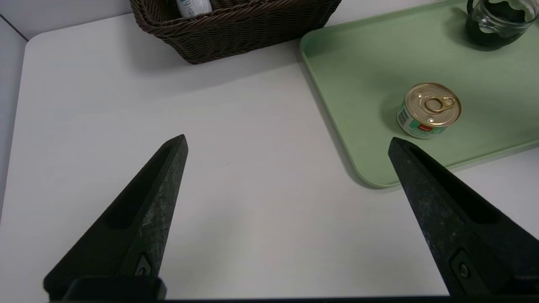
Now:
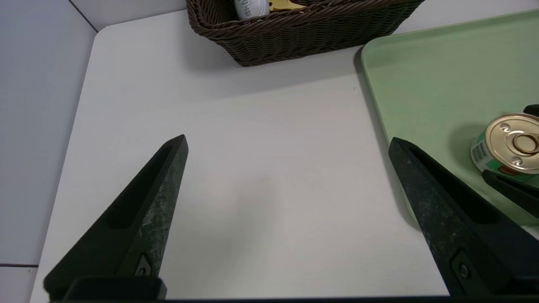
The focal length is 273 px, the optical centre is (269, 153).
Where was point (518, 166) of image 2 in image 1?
[431, 122]
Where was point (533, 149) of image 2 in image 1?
[439, 108]
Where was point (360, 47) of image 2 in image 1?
[298, 39]
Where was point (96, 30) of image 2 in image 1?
[26, 39]
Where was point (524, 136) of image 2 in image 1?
[432, 100]
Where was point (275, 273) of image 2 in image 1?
[248, 245]
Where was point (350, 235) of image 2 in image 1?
[310, 201]
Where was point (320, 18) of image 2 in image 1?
[260, 13]
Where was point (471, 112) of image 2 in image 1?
[394, 87]
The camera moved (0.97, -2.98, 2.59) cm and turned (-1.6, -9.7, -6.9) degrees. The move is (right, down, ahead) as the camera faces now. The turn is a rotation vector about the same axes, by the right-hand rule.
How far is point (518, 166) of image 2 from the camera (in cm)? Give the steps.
Same point in image 1: (431, 122)
Lens distortion: small
With the camera's turn undone = (431, 122) rotated by (1.6, 9.7, 6.9) degrees = (505, 135)
Parallax in y = 135 - 166 = -31 px
Pixels from centre = 135 - 153 = -18 px
Depth = (focal length * move down - pixels from centre * move ahead) / parallax = (273 * (-2.98) - (-18) * 2.59) / (-31) = (-813.54 - (-46.62)) / (-31) = -766.92 / (-31) = 24.7 cm
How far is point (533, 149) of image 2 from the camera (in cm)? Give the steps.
Same point in image 1: (439, 108)
Lens distortion: small
With the camera's turn undone = (439, 108) rotated by (1.6, 9.7, 6.9) degrees = (518, 120)
Parallax in y = 120 - 149 = -29 px
Pixels from centre = 120 - 153 = -33 px
Depth = (focal length * move down - pixels from centre * move ahead) / parallax = (273 * (-2.98) - (-33) * 2.59) / (-29) = (-813.54 - (-85.47)) / (-29) = -728.07 / (-29) = 25.1 cm
